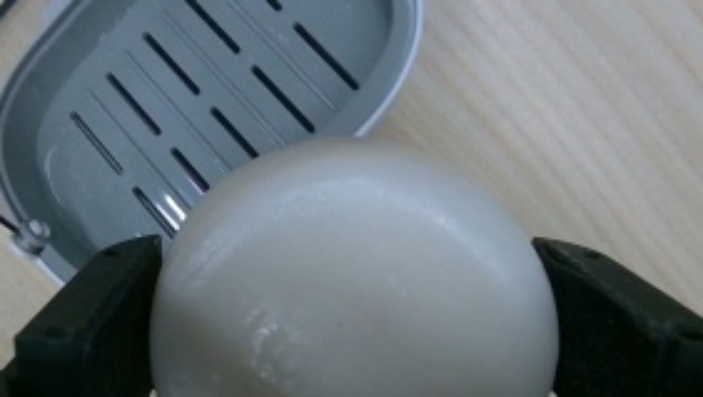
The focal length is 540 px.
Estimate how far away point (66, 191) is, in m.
0.16
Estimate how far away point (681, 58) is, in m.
0.18
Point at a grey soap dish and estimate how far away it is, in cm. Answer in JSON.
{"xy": [168, 56], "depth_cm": 15.9}
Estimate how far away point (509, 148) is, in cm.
19.1
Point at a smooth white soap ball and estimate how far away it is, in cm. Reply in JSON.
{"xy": [355, 308], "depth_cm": 7.2}
